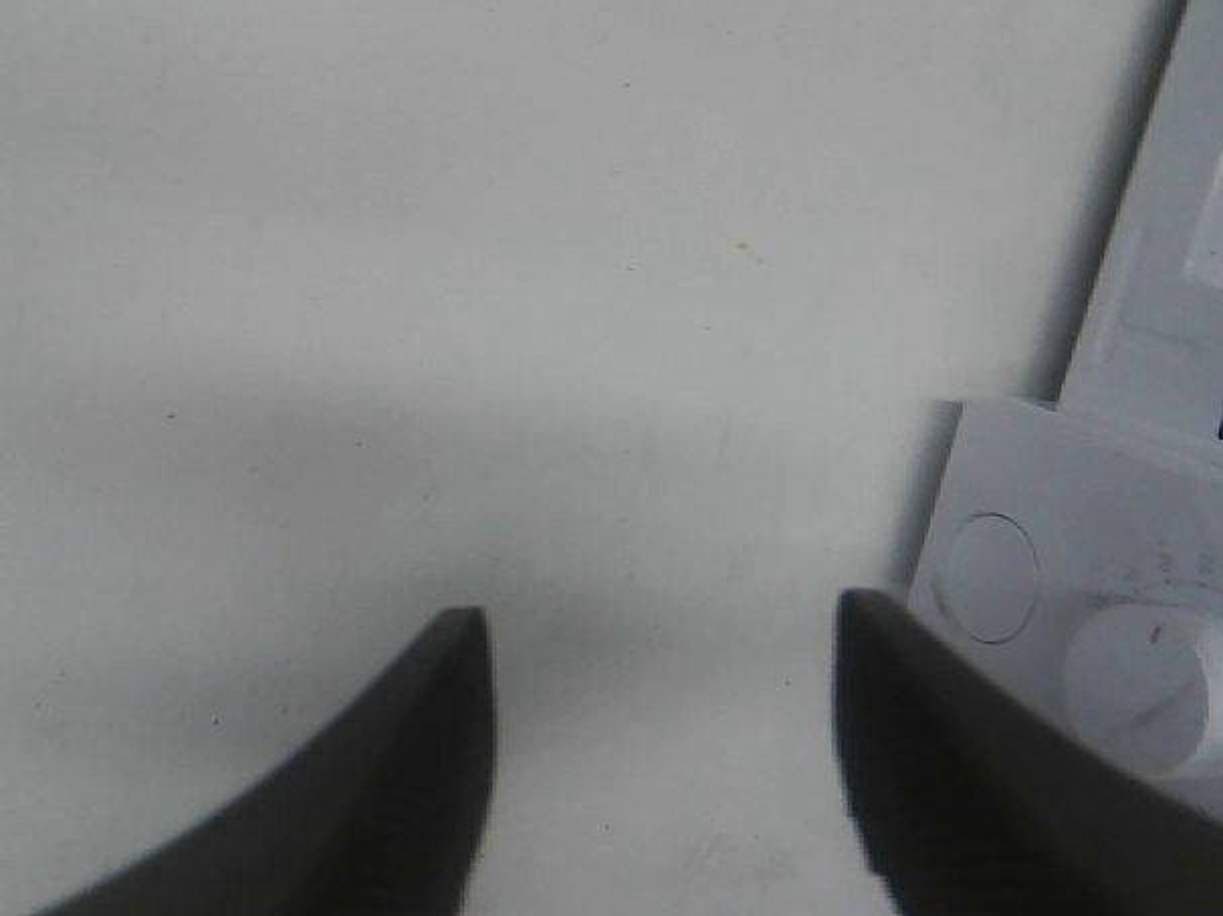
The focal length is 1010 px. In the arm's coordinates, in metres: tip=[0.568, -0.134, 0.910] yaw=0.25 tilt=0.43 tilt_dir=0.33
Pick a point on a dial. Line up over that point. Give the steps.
Dial: pixel (1161, 693)
Where the gripper would land: (383, 361)
Gap right in the image ≈ 0.130 m
Gap up in the image ≈ -0.054 m
Image right, in the arm's axes = (cos(yaw), sin(yaw)) = (cos(0.25), sin(0.25)) = (0.969, 0.247)
Image up, in the arm's axes = (-sin(yaw), cos(yaw)) = (-0.247, 0.969)
Move = gap right * image right + gap up * image up = 0.130 * (0.969, 0.247) + (-0.054) * (-0.247, 0.969) = (0.139, -0.020) m
Target = tip + move = (0.568, -0.134) + (0.139, -0.020) = (0.707, -0.154) m
Distance to move = sqrt(0.139^2 + (-0.020)^2) = 0.140 m
Lined up to begin with (within 0.02 m)? 0.140 >= 0.02, so no
